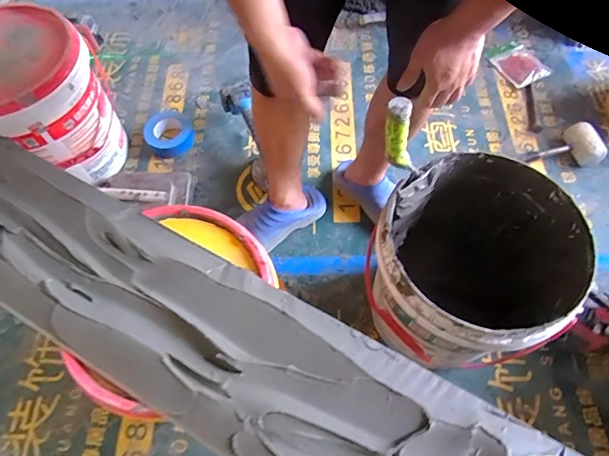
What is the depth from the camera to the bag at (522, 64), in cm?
129.1
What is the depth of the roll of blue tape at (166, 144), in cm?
118.3
